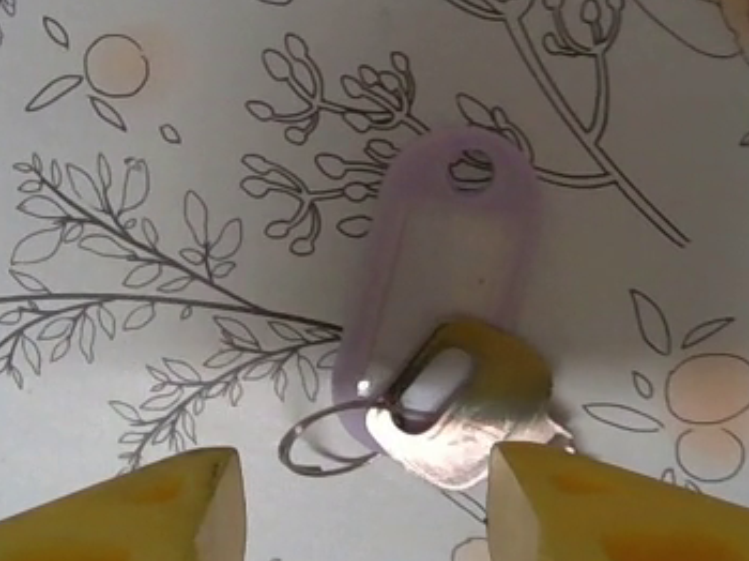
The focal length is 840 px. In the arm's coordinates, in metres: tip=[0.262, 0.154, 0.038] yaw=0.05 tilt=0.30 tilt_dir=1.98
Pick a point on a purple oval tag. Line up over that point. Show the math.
Purple oval tag: pixel (452, 230)
Spot straight below the gripper: (382, 384)
Error right in the picture ≈ 0.010 m
Error up in the picture ≈ 0.023 m
Picture right, in the arm's axes = (cos(yaw), sin(yaw)) = (cos(0.05), sin(0.05)) = (0.999, 0.050)
Picture up, in the arm's axes = (-sin(yaw), cos(yaw)) = (-0.050, 0.999)
Move = error right · picture right + error up · picture up = 0.010 · (0.999, 0.050) + 0.023 · (-0.050, 0.999) = (0.009, 0.023) m
New position = tip + move = (0.262, 0.154) + (0.009, 0.023) = (0.271, 0.177) m
Distance to move = √(0.009² + 0.023²) = 0.025 m
Already lined up (within 0.02 m)? 0.025 ≥ 0.02, so no
